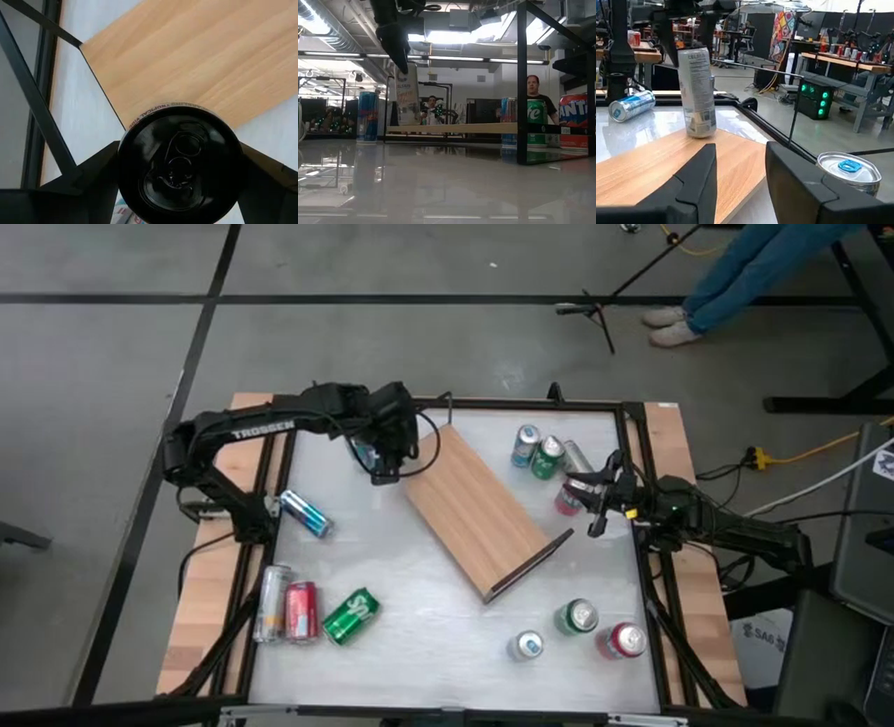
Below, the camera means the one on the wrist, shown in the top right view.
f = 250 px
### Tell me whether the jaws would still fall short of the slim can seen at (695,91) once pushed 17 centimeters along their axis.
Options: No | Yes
Yes

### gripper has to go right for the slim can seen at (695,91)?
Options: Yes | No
No

